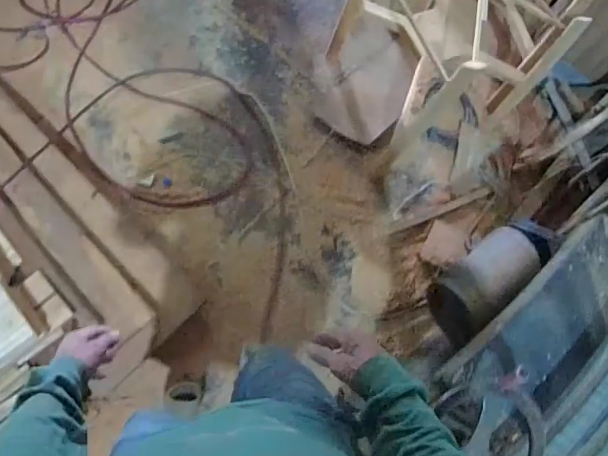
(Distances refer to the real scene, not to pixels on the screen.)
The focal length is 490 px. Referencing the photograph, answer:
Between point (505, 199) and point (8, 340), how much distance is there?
5.183 feet

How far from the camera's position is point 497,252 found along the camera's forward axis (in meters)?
1.26

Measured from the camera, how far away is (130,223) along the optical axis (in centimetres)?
131.1

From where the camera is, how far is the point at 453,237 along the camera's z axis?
1.45 m

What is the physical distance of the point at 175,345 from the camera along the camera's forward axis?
131.7 centimetres

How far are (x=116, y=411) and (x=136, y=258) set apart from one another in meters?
0.45

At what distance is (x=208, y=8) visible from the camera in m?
1.61

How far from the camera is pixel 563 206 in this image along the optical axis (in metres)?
1.56

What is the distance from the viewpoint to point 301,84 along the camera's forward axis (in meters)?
1.63

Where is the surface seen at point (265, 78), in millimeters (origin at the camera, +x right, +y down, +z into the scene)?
(-124, -505, 1597)

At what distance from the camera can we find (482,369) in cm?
75.5

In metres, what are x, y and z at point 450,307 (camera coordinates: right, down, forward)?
(0.398, 0.223, 1.250)

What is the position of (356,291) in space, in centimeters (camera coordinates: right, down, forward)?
(16.9, 19.9, 150.9)

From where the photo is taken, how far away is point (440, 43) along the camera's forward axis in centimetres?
143.6
